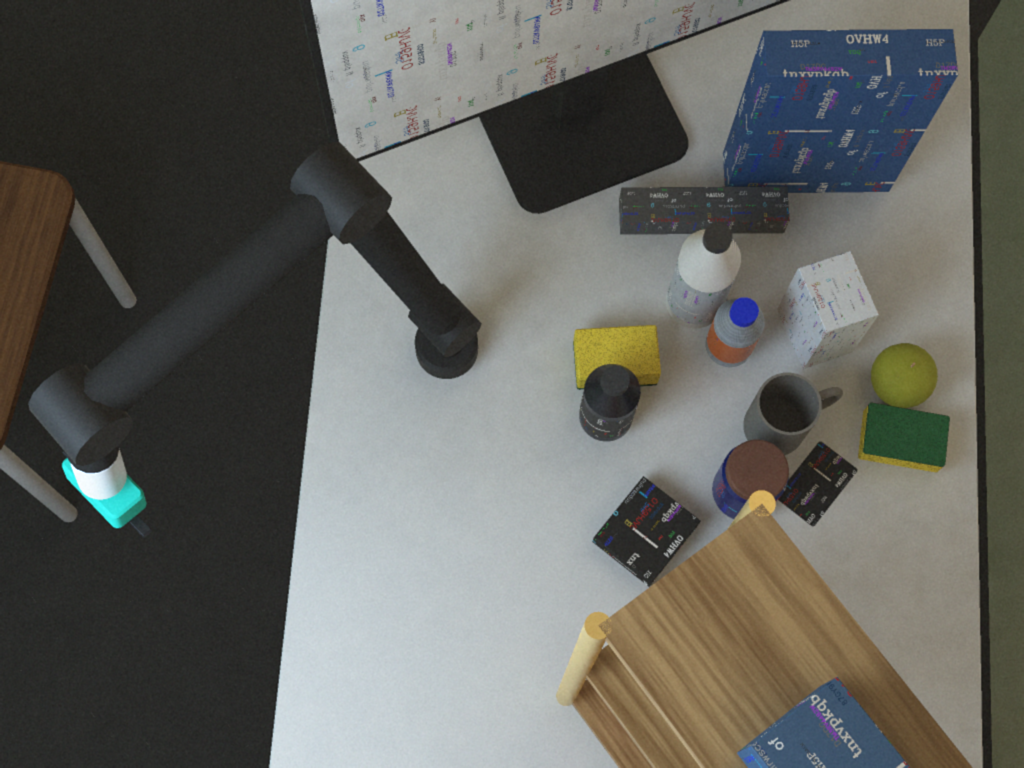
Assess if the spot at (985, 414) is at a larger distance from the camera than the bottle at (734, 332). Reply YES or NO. YES
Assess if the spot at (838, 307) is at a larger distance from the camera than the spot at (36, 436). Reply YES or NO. NO
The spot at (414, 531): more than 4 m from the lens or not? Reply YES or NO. NO
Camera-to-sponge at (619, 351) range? 1.78 m
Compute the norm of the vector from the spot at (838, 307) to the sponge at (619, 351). 0.25 m
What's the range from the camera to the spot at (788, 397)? 1.79 m
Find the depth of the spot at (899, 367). 1.75 m
